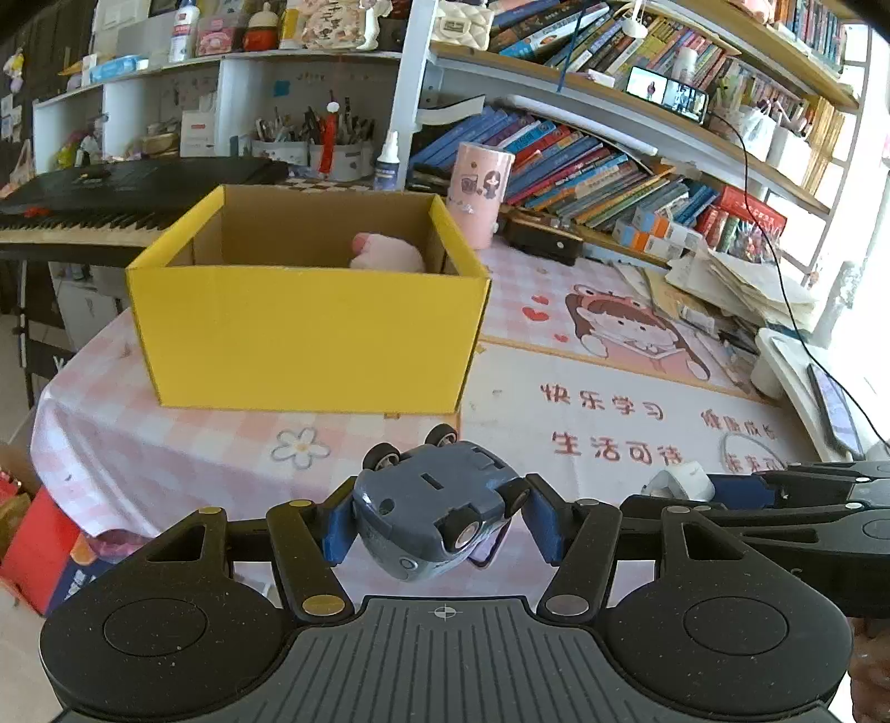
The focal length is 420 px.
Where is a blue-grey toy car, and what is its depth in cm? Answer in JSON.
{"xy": [437, 506], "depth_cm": 11.6}
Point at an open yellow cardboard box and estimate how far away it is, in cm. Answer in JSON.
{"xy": [312, 334], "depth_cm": 25.3}
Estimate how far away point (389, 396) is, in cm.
30.1
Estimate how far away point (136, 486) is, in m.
0.283
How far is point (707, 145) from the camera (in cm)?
62.9
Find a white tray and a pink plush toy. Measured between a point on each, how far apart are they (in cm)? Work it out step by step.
White tray: pixel (801, 379), depth ≈ 39.6 cm
Pink plush toy: pixel (387, 253), depth ≈ 37.0 cm
Difference in the image plane ≈ 53.1 cm
Depth difference = 39.6 - 37.0 = 2.6 cm
Distance = √(difference in the image plane² + depth difference²) = √(53.1² + 2.6²) = 53.2 cm
